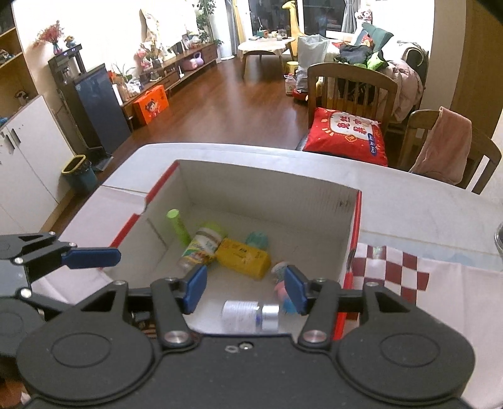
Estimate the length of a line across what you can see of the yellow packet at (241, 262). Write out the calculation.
Actual span ≈ 4.1 cm
Edge pixels: (237, 272), (248, 245)
Span in the image = √((248 − 237)² + (272 − 245)²) = 29 px
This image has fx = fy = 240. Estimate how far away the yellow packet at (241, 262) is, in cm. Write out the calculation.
Depth = focal length × actual span ÷ span in the image = 240 × 4.1 ÷ 29 = 33.9 cm
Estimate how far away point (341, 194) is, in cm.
28.4
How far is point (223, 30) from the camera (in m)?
3.444
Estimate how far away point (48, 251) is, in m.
0.126
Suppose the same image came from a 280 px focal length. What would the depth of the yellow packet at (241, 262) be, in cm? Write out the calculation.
Depth = focal length × actual span ÷ span in the image = 280 × 4.1 ÷ 29 = 39.6 cm
